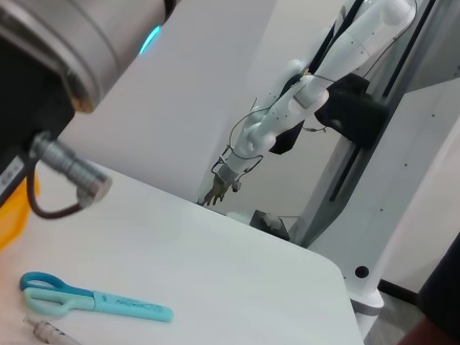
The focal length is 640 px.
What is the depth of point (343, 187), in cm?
211.6
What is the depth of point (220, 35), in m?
0.756
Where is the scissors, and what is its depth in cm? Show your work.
Pixel: (49, 296)
Edge pixels: (20, 287), (148, 319)
Size in pixels = √((148 − 20)² + (319 − 287)²) = 132 px
Actual size ≈ 10.2 cm
Depth = focal length × actual size / size in pixels = 640 × 10.2 / 132 = 49.5 cm
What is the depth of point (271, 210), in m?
2.873
